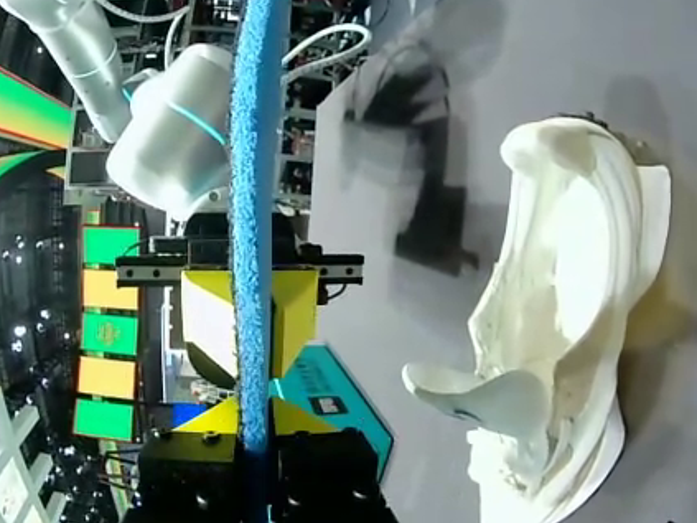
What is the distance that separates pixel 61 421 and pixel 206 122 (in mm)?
7887

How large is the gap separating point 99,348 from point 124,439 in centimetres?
195.8

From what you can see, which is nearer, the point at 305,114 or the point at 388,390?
the point at 388,390

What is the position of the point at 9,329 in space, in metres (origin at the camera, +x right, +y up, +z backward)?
(-5.550, -1.139, -3.656)

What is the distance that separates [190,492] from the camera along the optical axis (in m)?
0.06

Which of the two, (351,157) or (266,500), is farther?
(351,157)

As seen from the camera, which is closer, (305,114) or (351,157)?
(351,157)

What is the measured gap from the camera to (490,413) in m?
0.13

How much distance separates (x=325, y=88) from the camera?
241.8cm

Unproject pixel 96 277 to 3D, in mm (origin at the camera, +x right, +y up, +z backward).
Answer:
(-4949, -310, -5609)

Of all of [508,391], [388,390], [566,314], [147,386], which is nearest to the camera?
[508,391]

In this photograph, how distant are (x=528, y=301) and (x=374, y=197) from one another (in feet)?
1.34

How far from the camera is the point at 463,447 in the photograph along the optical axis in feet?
1.05

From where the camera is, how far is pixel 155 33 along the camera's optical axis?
187.3 centimetres

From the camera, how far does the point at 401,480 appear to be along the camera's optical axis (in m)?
0.41

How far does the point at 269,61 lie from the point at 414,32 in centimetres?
50.2

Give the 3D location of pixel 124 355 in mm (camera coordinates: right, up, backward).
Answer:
(-4343, -1886, -5670)

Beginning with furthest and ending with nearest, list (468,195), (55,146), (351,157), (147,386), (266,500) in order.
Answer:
(147,386) → (55,146) → (351,157) → (468,195) → (266,500)

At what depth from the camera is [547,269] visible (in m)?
0.21

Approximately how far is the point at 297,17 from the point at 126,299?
235.55 inches

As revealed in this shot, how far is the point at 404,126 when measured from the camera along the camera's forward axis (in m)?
0.49

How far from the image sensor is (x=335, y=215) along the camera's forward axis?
78.5cm

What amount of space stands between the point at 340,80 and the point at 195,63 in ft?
7.79
